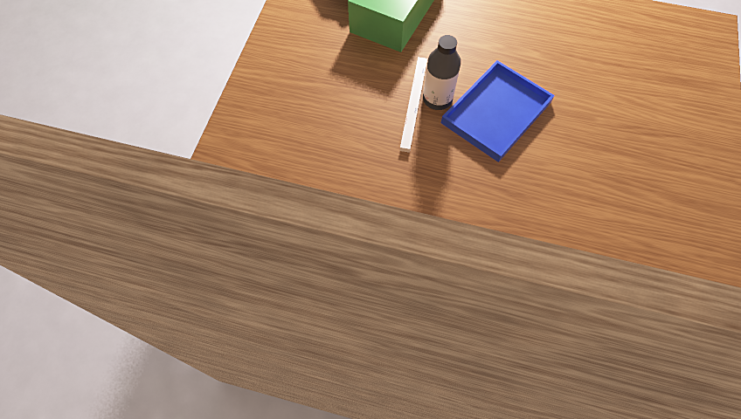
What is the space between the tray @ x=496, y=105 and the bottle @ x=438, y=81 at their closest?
11mm

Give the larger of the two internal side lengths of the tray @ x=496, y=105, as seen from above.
159mm

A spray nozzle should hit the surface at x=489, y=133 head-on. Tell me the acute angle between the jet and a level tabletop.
90°

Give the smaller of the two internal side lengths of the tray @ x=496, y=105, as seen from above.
116mm

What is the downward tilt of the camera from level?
64°

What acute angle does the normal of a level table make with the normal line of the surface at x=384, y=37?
90°

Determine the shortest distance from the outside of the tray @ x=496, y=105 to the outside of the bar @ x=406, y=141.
45mm

